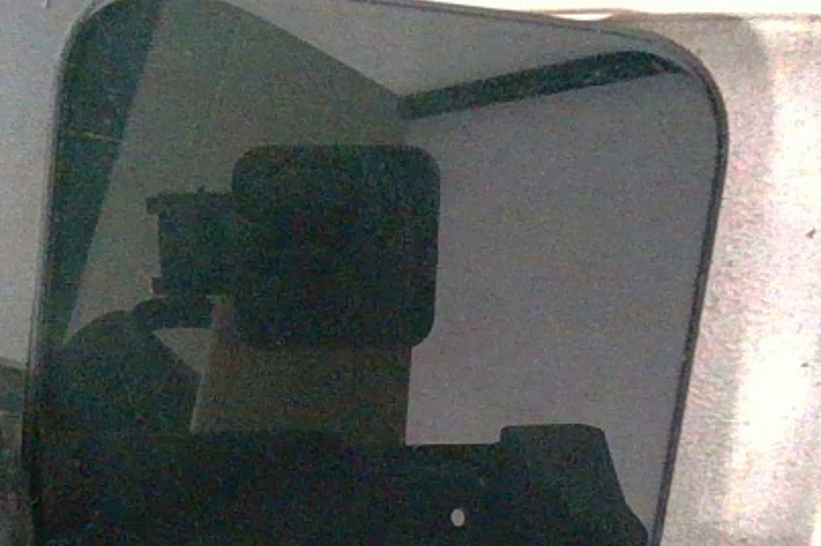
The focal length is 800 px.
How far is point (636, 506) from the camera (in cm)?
9.0
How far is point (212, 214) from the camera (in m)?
0.084
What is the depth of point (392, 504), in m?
0.089
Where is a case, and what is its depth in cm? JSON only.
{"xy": [807, 263], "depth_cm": 8.5}
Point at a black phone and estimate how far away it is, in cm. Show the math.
Location: (369, 367)
Endpoints: (32, 396), (670, 462)
Size in the image = sqrt((670 - 32)^2 + (462 - 396)^2) = 641 px
Actual size ≈ 7.1 cm
Distance = focal length * actual size / size in the image = 800 * 7.1 / 641 = 8.9 cm
